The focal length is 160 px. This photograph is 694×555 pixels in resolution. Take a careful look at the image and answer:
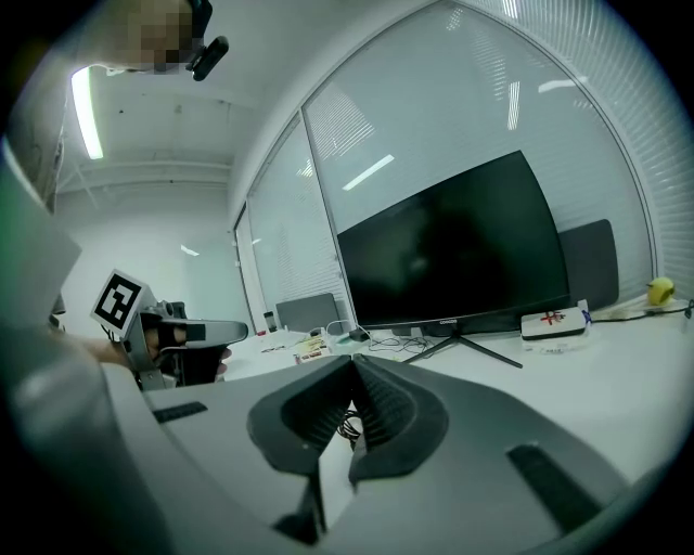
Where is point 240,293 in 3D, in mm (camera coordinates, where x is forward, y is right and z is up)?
(2317, -1735, -271)

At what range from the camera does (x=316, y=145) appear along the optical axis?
86.5cm

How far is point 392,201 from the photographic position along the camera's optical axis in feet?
2.02

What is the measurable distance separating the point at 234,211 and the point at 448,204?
2.71 meters

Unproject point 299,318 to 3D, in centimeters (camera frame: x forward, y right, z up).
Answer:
(112.6, -35.6, -30.1)

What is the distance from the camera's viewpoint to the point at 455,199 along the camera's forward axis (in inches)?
13.51

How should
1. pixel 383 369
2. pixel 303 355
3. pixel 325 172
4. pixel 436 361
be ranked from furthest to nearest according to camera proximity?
1. pixel 325 172
2. pixel 303 355
3. pixel 436 361
4. pixel 383 369

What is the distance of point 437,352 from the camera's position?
43.9 centimetres

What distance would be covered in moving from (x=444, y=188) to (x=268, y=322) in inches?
64.31

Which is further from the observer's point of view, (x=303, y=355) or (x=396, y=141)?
(x=303, y=355)

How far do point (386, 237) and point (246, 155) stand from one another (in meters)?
2.38

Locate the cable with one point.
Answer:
[347,417]

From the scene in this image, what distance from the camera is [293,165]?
1.04 m

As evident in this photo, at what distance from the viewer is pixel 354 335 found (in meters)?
0.67

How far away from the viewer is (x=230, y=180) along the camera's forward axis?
223.9cm

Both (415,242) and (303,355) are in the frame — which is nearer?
(415,242)

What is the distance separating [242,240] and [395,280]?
241.6 cm

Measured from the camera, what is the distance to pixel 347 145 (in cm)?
71.3
